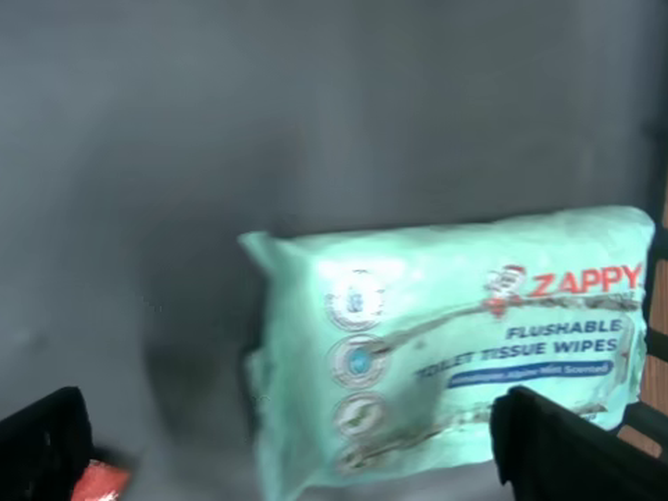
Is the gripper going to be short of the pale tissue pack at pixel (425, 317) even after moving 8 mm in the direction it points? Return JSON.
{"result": true}
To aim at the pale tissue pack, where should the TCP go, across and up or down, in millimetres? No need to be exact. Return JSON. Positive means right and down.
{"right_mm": 31, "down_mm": -11}
